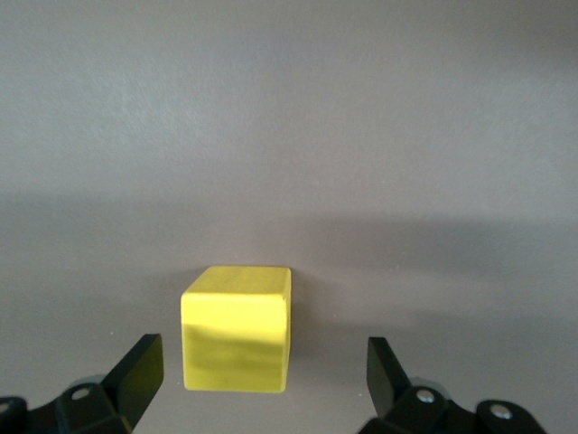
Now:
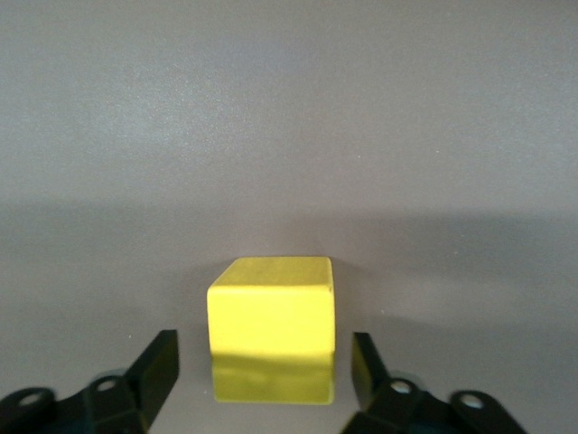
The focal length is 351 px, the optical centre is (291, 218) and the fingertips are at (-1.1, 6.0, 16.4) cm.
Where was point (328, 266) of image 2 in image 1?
[287, 276]
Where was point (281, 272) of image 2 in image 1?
[245, 281]
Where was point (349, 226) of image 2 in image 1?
[312, 235]
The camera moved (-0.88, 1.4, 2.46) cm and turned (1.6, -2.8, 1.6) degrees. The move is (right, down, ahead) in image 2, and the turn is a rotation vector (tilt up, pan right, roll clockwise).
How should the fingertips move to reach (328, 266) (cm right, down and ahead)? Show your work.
In image 1: (287, 276)
Lens distortion: small
Corrected for the turn = (287, 276) rotated by (-1.6, 2.8, -1.6) degrees = (306, 286)
Disparity in x = 306 − 328 = -22 px
Pixels from centre = 306 − 291 = 15 px
Depth = (focal length × move right − pixels from centre × move ahead) ÷ disparity = (351 × (-0.88) − 15 × 2.46) ÷ (-22) = (-308.88 − 36.9) ÷ (-22) = -345.78 ÷ (-22) = 15.7 cm
Right of the camera = (x − centre x) × depth ÷ focal length = (328 − 291) × 15.7 ÷ 351 = 1.7 cm
Down from the camera = (y − centre y) × depth ÷ focal length = (266 − 218) × 15.7 ÷ 351 = 2.1 cm
Offset = (right, down, depth) − fingertips = (1.7, 2.1, 15.7) − (-1.1, 6.0, 16.4) = (2.8, -3.9, -0.7) cm
Would the fingertips close on that exact spot? no
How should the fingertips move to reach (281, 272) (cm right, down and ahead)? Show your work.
In image 1: (245, 281)
Lens distortion: small
Corrected for the turn = (245, 281) rotated by (-1.6, 2.8, -1.6) degrees = (264, 292)
Disparity in y = 292 − 272 = 20 px
Pixels from centre = 292 − 218 = 74 px
Depth = (focal length × move down − pixels from centre × move ahead) ÷ disparity = (351 × 1.4 − 74 × 2.46) ÷ 20 = (491.4 − 182.04) ÷ 20 = 309.36 ÷ 20 = 15.5 cm
Right of the camera = (x − centre x) × depth ÷ focal length = (281 − 291) × 15.5 ÷ 351 = -0.4 cm
Down from the camera = (y − centre y) × depth ÷ focal length = (272 − 218) × 15.5 ÷ 351 = 2.4 cm
Offset = (right, down, depth) − fingertips = (-0.4, 2.4, 15.5) − (-1.1, 6.0, 16.4) = (0.7, -3.6, -0.9) cm
Would the fingertips close on that exact spot? no
